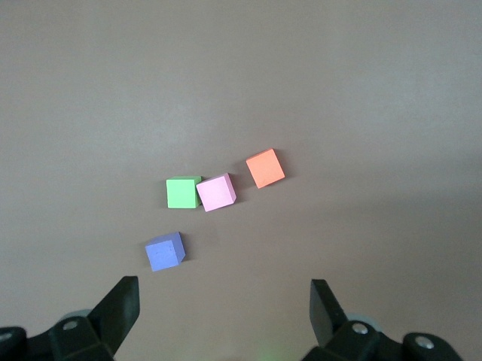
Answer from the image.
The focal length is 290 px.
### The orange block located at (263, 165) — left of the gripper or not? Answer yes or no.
No

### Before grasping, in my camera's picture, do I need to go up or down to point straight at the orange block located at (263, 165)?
Up

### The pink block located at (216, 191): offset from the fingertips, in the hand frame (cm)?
4.6 cm left, 0.7 cm up, 44.6 cm forward

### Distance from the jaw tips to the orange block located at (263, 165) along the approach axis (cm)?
43.4 cm

